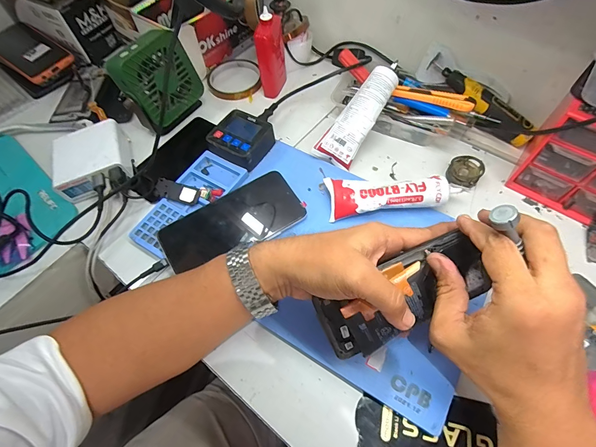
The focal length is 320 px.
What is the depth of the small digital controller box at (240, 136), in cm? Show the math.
Edge pixels: (215, 126), (268, 152)
True size ≈ 7.9 cm
Size in pixels = √((268 − 215)² + (152 − 126)²) = 59 px
Depth = focal length × true size / size in pixels = 320 × 7.9 / 59 = 42.8 cm
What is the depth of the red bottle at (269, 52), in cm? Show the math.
Edge pixels: (265, 6), (274, 98)
True size ≈ 13.7 cm
Size in pixels = √((274 − 265)² + (98 − 6)²) = 92 px
Depth = focal length × true size / size in pixels = 320 × 13.7 / 92 = 47.7 cm
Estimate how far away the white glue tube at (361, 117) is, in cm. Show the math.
Edge pixels: (385, 66), (330, 159)
True size ≈ 14.1 cm
Size in pixels = √((385 − 330)² + (159 − 66)²) = 108 px
Depth = focal length × true size / size in pixels = 320 × 14.1 / 108 = 41.8 cm
